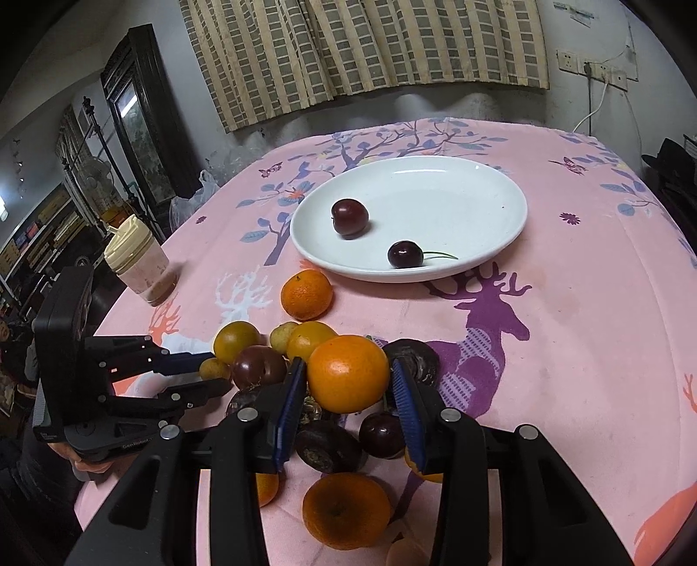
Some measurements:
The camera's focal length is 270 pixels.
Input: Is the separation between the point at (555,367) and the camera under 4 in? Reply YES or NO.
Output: NO
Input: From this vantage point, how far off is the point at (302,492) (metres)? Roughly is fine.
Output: I'd estimate 0.13 m.
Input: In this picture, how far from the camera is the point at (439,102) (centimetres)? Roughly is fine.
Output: Approximately 79 cm.
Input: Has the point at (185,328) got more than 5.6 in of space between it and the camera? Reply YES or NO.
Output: YES
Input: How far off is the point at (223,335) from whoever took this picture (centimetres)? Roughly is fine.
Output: 20 cm.
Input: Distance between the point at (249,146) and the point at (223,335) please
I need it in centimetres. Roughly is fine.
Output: Approximately 139 cm.
